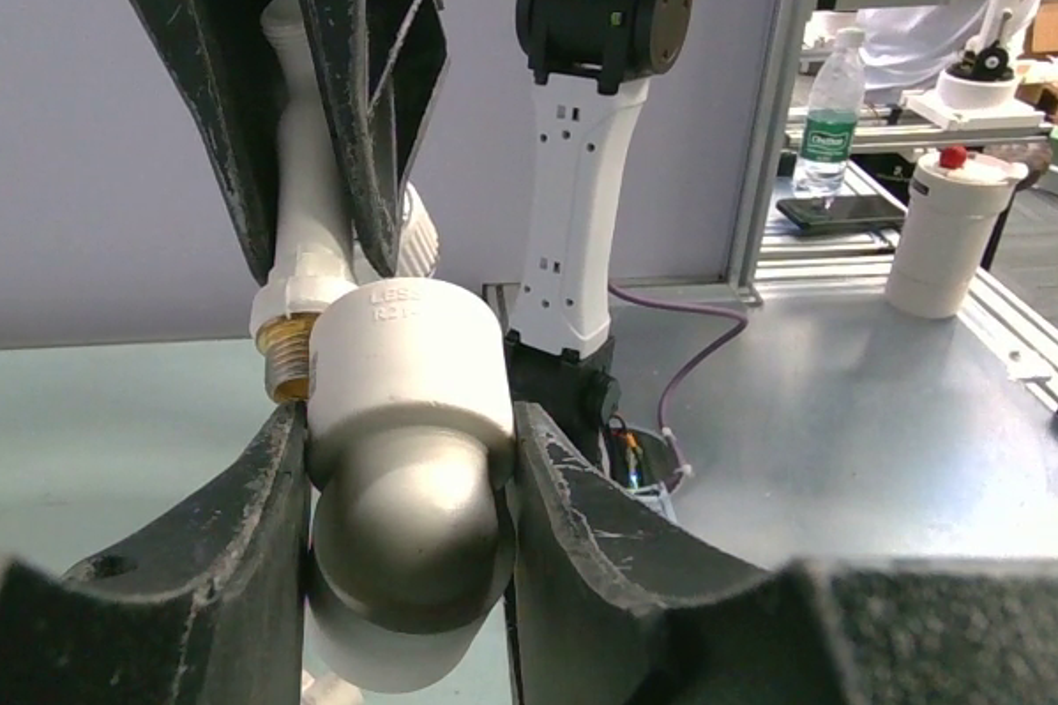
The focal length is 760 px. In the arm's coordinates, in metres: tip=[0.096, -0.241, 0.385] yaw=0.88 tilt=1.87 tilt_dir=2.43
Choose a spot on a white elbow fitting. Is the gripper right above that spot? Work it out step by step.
White elbow fitting: at (410, 401)
Where the gripper would land: (422, 415)
Error right in the image ≈ -0.001 m
Error up in the image ≈ -0.021 m
Image right, in the arm's axes = (cos(yaw), sin(yaw)) = (cos(0.88), sin(0.88)) = (0.637, 0.771)
Image up, in the arm's axes = (-sin(yaw), cos(yaw)) = (-0.771, 0.637)
Move = error right × image right + error up × image up = -0.001 × (0.637, 0.771) + (-0.021) × (-0.771, 0.637) = (0.016, -0.014) m
Goal = tip + move = (0.096, -0.241) + (0.016, -0.014) = (0.112, -0.255) m
Length of the move = √(0.016² + (-0.014)²) = 0.021 m
Lined up (within 0.02 m)? 0.021 ≥ 0.02, so no
